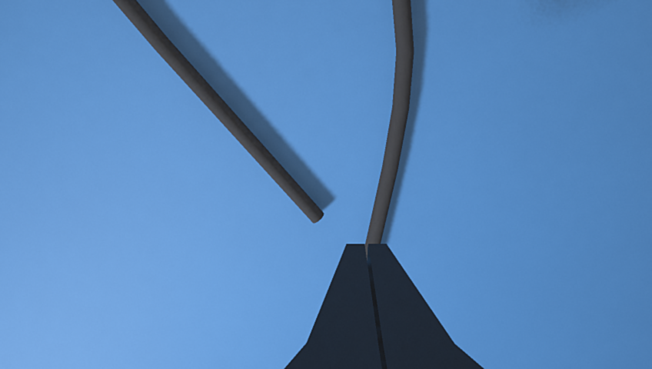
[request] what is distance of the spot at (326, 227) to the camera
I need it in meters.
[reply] It's 0.181 m away.
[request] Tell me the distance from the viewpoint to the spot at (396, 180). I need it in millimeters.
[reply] Estimated at 172 mm.
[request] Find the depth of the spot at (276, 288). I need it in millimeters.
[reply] I'd estimate 194 mm.
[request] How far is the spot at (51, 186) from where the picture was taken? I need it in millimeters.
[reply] 175 mm from the camera.
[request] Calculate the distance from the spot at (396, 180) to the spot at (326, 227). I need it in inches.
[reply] 1.2 in
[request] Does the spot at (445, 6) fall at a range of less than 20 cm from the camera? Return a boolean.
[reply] true
